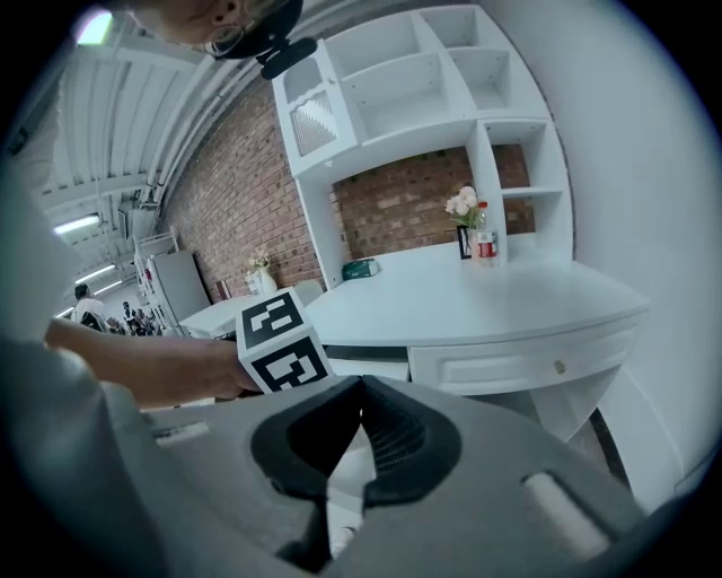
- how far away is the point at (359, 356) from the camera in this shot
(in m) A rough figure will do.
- About 0.57 m from the camera.
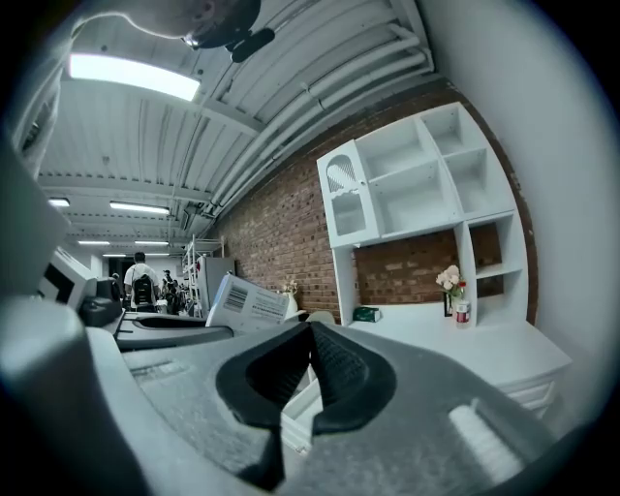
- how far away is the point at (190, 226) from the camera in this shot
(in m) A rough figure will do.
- About 3.28 m from the camera.
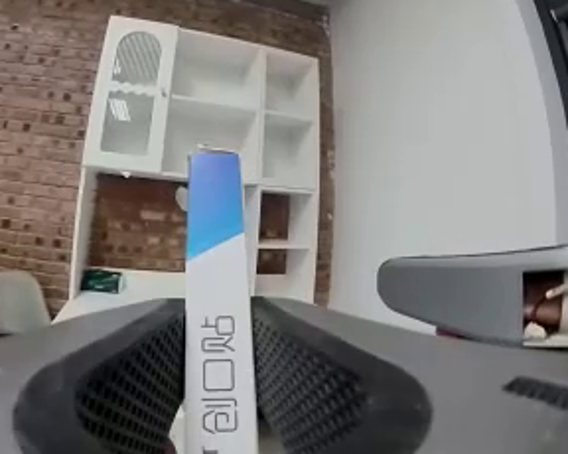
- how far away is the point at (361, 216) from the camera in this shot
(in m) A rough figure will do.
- About 1.67 m from the camera.
